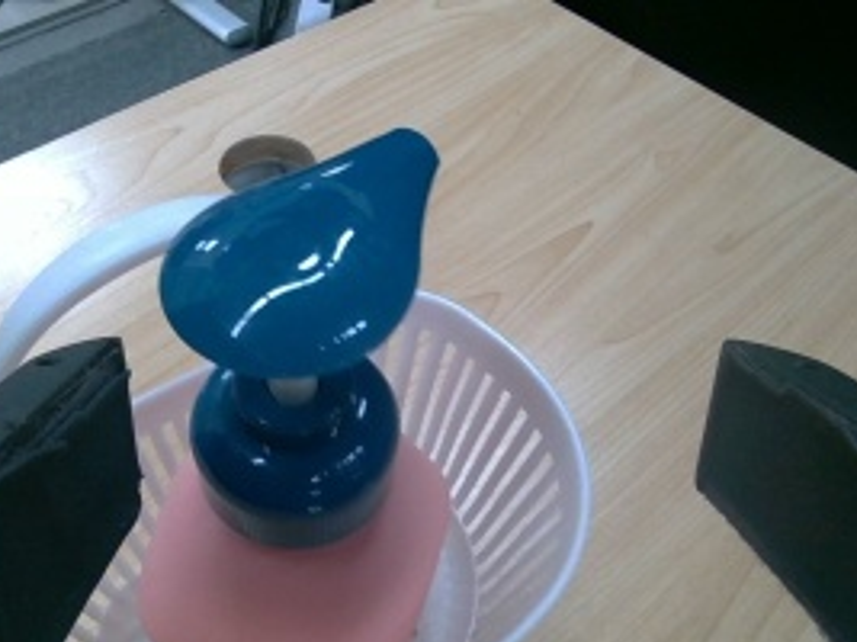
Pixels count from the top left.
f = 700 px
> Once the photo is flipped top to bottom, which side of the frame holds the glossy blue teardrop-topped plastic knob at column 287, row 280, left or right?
left
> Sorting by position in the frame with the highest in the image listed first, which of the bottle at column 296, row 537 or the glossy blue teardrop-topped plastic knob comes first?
the glossy blue teardrop-topped plastic knob
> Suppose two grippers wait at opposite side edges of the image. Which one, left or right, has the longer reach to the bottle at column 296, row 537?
right
